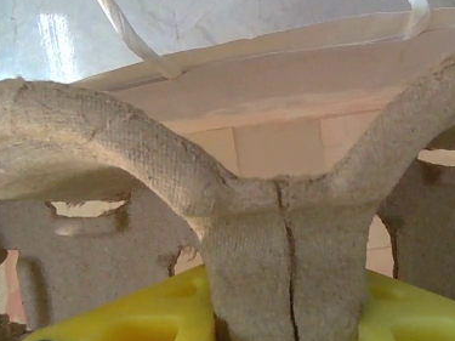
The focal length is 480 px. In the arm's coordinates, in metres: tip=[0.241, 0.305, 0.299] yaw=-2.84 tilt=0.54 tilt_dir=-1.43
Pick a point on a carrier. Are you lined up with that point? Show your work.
Carrier: pixel (79, 148)
Going straight down, the gripper lands at: (285, 291)
Offset right in the image: about -0.031 m
Offset up in the image: about 0.028 m
Image right, in the arm's axes = (cos(yaw), sin(yaw)) = (cos(-2.84), sin(-2.84)) = (-0.955, -0.297)
Image up, in the arm's axes = (-sin(yaw), cos(yaw)) = (0.297, -0.955)
Move = offset right * image right + offset up * image up = -0.031 * (-0.955, -0.297) + 0.028 * (0.297, -0.955) = (0.038, -0.018) m
Goal = tip + move = (0.241, 0.305) + (0.038, -0.018) = (0.279, 0.287) m
Length of the move = sqrt(0.038^2 + (-0.018)^2) = 0.042 m
Lined up (within 0.02 m)? 0.042 >= 0.02, so no
